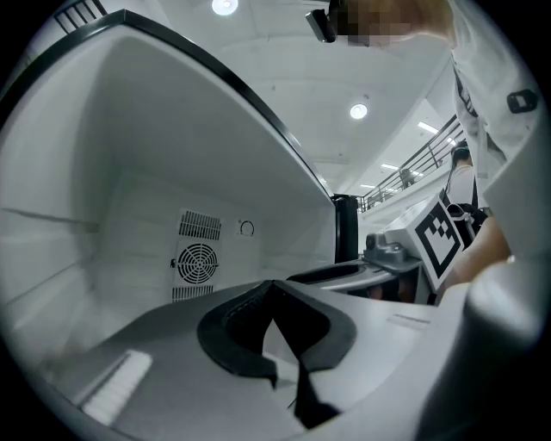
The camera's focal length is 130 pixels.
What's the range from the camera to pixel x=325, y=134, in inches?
Measured from the camera, pixel x=325, y=134 is 186.2 in away.
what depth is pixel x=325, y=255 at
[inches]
Pixel x=325, y=255 has a depth from the camera of 10.1 in.
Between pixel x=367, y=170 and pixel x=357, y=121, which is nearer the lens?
Of pixel x=357, y=121 and pixel x=367, y=170, the lower depth value goes to pixel x=357, y=121.
